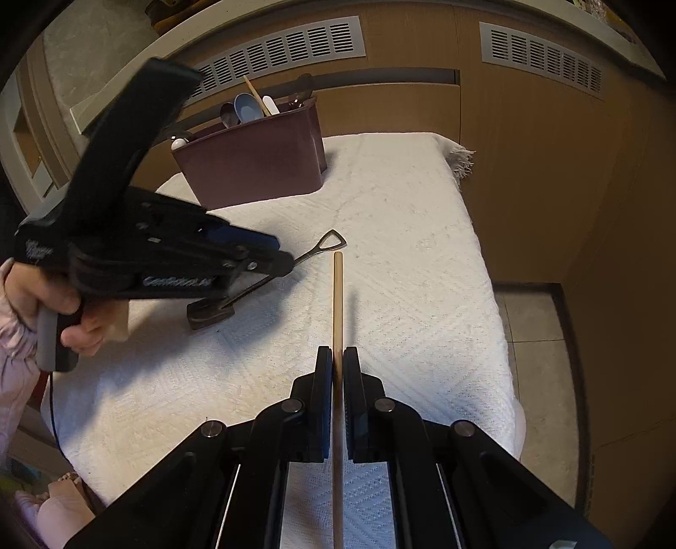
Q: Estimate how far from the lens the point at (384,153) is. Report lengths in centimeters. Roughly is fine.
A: Roughly 34 cm
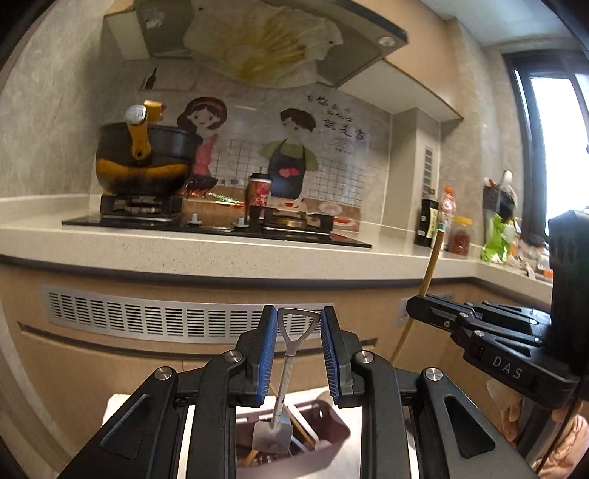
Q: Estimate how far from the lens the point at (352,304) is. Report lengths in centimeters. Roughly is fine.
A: Roughly 46 cm
